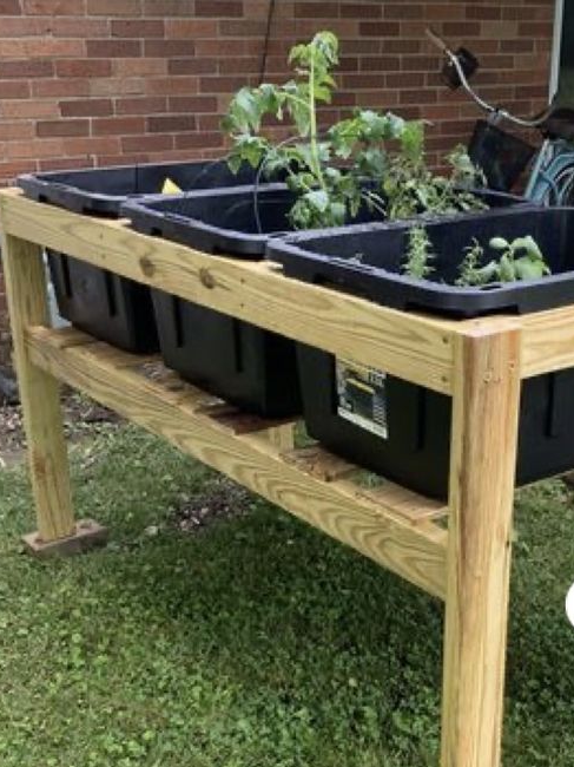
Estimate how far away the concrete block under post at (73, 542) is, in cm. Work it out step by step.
Endpoints: (26, 550), (107, 530)
Physical size ≈ 25.0 cm
Size in pixels = √((107 − 26)² + (550 − 530)²) = 83 px
Focal length ≈ 1100 px
Depth = focal length × physical size ÷ size in pixels = 1100 × 25.0 ÷ 83 = 331.3 cm
